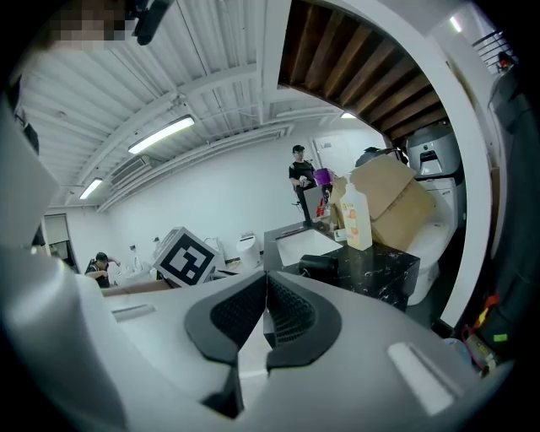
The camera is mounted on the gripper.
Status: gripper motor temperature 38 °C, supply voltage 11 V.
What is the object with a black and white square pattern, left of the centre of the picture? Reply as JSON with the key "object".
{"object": "white box with a square marker"}
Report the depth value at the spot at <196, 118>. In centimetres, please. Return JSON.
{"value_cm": 158}
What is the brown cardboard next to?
The brown cardboard is next to a white toilet.
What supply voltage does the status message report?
11 V
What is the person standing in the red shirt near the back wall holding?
The person standing near the back wall is wearing a black shirt, not a red one.
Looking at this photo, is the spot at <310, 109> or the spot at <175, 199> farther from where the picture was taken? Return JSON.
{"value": "spot at <175, 199>"}
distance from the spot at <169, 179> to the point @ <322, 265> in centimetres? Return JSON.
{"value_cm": 369}
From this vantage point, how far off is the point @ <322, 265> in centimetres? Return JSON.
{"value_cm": 36}
